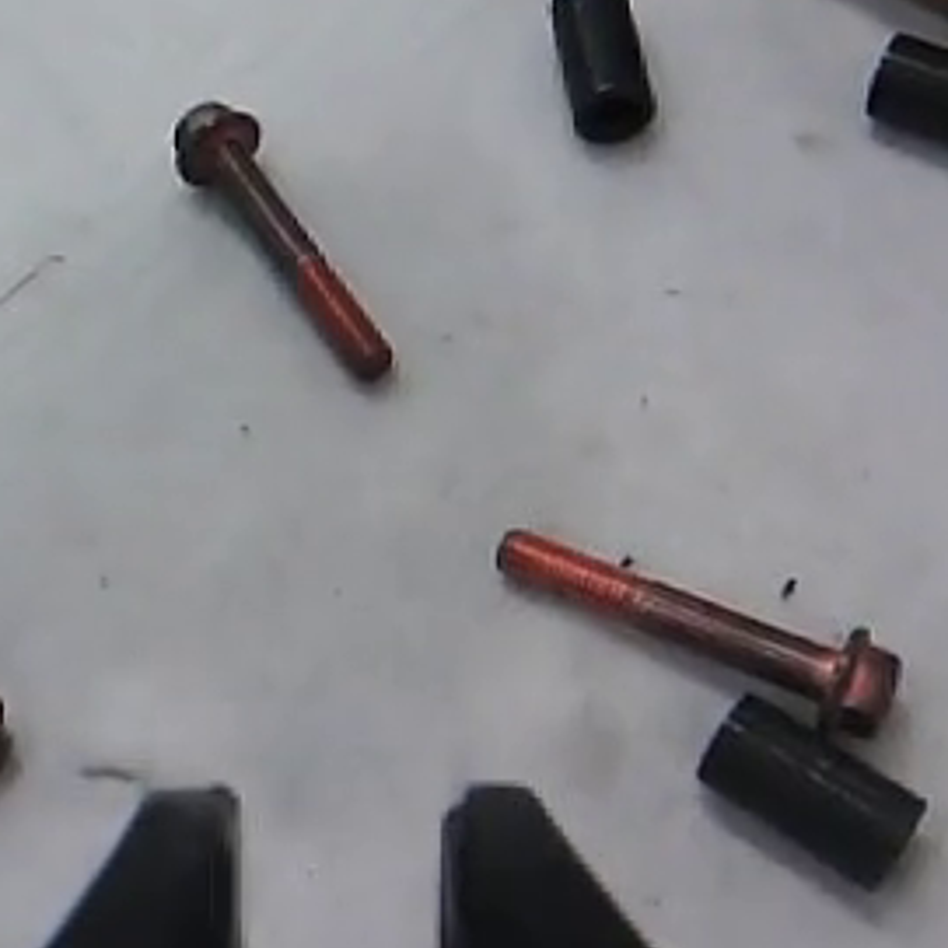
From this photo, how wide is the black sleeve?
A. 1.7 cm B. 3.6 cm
A

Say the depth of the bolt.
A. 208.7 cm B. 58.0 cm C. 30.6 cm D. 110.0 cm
C

